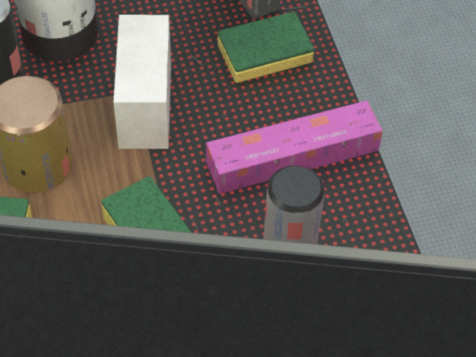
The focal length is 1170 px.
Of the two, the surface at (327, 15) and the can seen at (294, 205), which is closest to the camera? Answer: The can seen at (294, 205)
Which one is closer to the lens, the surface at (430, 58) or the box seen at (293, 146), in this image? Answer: The box seen at (293, 146)
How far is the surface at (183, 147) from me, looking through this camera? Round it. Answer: 1.3m
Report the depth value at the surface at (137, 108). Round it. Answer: 1.2m
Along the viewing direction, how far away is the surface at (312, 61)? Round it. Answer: 1.3m
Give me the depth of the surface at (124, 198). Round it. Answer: 1.2m
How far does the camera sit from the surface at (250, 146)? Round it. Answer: 1.2m
